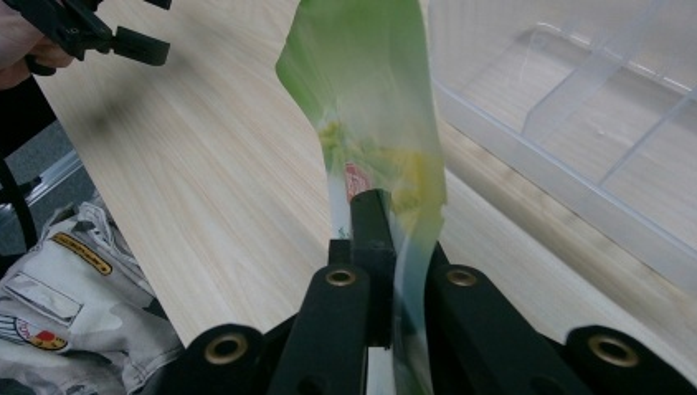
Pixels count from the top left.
the spot at pixel (23, 33) camera range:
29.4 cm
the spot at pixel (408, 253) to the spot at pixel (332, 93) dist:
8.2 cm
the spot at pixel (502, 40) range from camera:
30.4 cm
the spot at pixel (332, 93) camera range:
13.8 cm
the spot at pixel (506, 266) observed depth:
23.6 cm
distance from camera to the spot at pixel (352, 299):
6.6 cm
